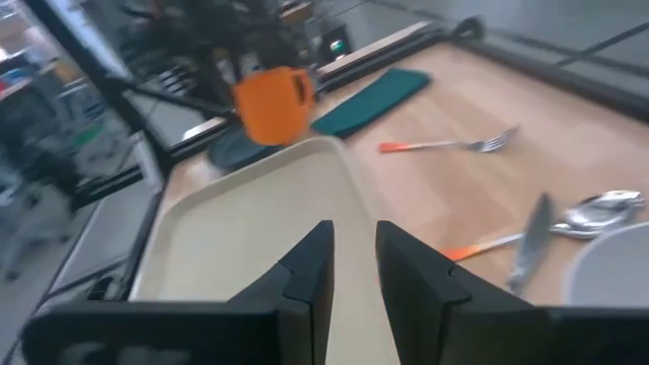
> If the aim is to nudge the spoon at (606,211) so it ends up nearer the fork at (485,146), should the gripper contact the spoon at (606,211) on its right or left side from the camera's perspective?
right
> Someone meant to say 'the left one' of the spoon at (606,211) and the fork at (485,146), as the camera sees them, but said 'the right one' by mistake. Which did they intend, the fork at (485,146) or the spoon at (606,211)?
the fork
